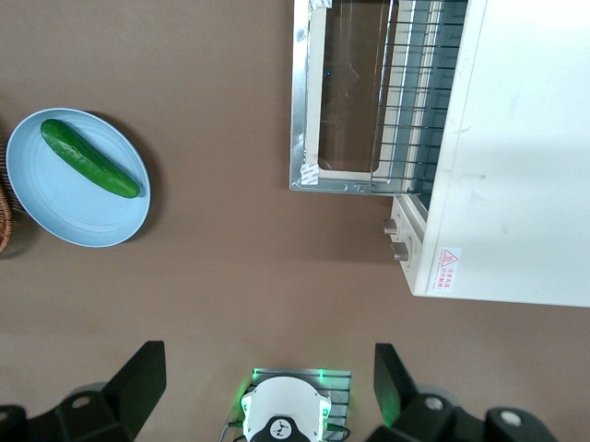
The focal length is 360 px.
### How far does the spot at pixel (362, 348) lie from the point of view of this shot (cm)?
Around 68.9 centimeters.

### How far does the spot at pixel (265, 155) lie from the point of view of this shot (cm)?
Around 55.1 centimeters.

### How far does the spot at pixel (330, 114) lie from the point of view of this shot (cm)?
Around 52.5 centimeters.

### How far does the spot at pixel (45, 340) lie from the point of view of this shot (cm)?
Around 71.8 centimeters.

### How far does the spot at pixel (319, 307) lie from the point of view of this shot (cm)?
Around 65.5 centimeters.

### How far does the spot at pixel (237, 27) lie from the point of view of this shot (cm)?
Around 48.1 centimeters.

